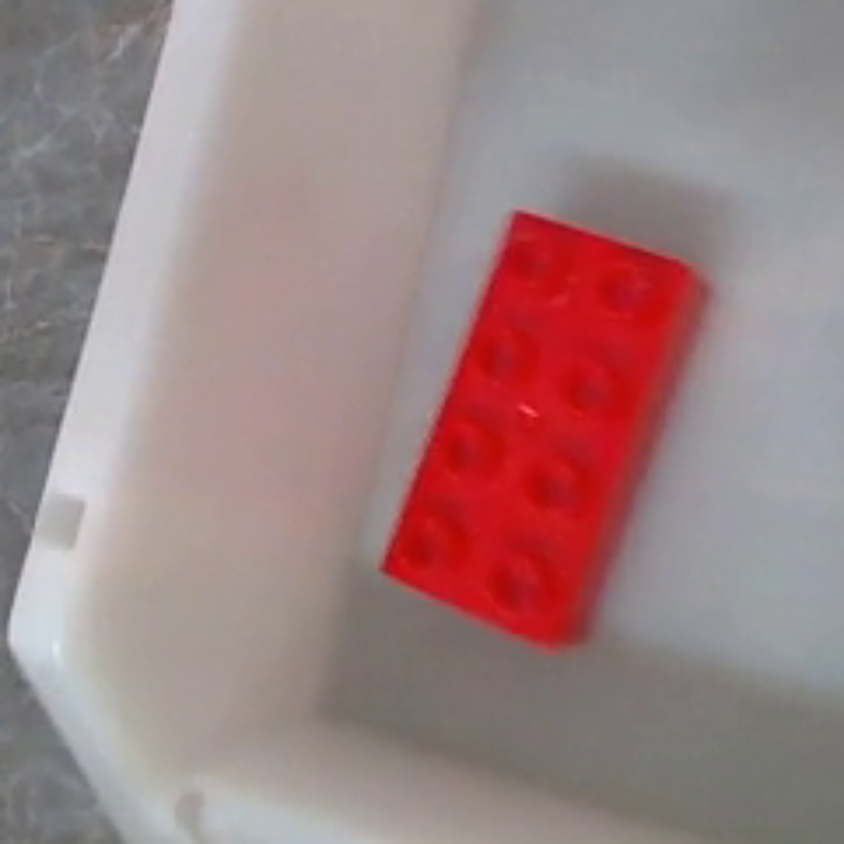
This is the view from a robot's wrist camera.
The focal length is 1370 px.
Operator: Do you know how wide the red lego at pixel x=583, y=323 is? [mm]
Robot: I'd put it at 32 millimeters.
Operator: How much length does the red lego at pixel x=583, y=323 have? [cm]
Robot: 6 centimeters or so.
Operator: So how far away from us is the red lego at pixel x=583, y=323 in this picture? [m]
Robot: 0.22 meters.
